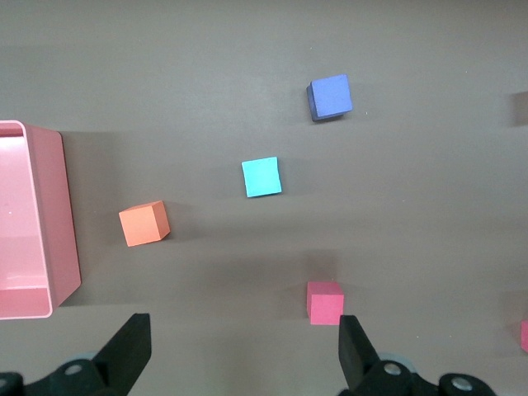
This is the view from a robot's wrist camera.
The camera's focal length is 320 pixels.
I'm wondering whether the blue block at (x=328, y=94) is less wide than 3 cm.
No.

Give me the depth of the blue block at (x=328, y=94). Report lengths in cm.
About 51.6 cm.

